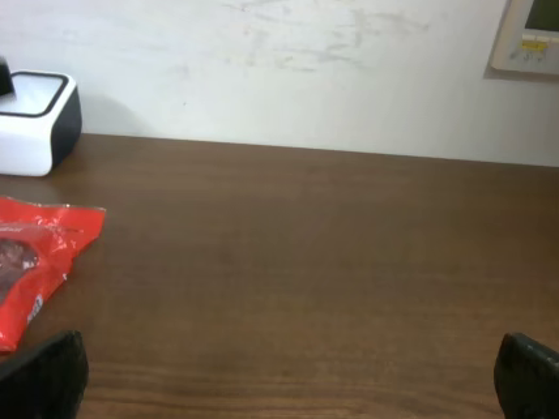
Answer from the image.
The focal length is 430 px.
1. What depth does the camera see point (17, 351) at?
Depth: 28.7 cm.
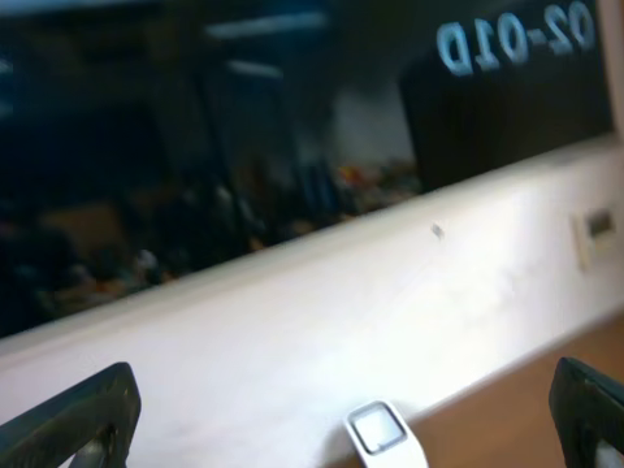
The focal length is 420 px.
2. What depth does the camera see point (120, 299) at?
Depth: 63.7 cm.
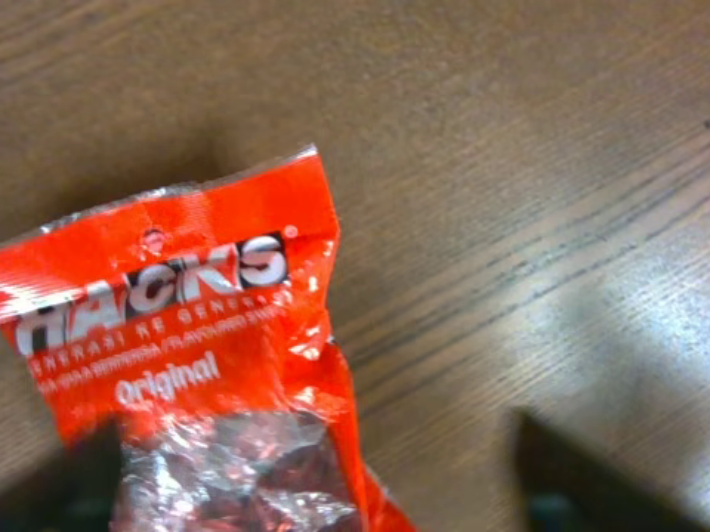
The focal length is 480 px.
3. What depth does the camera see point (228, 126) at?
Depth: 17.5 cm.
